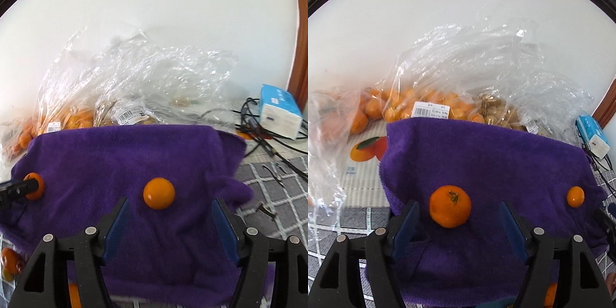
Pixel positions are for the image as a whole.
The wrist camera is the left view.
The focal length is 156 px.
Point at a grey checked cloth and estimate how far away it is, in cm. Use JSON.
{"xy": [299, 182], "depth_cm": 18.2}
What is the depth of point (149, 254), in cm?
13.2
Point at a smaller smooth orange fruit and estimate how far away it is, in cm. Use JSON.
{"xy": [159, 193], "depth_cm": 15.4}
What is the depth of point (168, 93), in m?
0.269
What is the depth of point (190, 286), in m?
0.103
